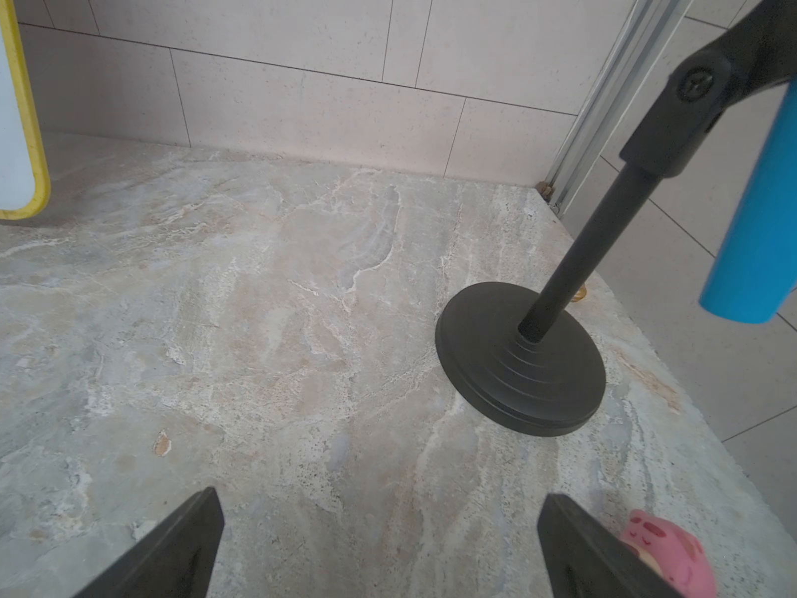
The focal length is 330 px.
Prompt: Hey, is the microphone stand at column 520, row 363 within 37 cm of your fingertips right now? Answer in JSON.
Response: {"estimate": true}

